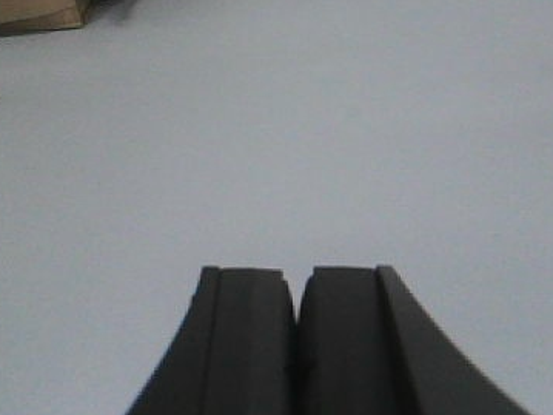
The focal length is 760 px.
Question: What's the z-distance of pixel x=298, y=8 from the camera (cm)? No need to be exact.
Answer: Looks like 203 cm.

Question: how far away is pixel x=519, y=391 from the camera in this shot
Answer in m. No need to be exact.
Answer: Close to 1.14 m.

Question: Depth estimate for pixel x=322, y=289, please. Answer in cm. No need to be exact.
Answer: About 13 cm from the camera.

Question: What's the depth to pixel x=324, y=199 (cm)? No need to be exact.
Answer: Roughly 146 cm.

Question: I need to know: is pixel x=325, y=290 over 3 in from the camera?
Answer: yes

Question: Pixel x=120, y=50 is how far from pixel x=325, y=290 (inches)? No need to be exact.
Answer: Approximately 73 in.

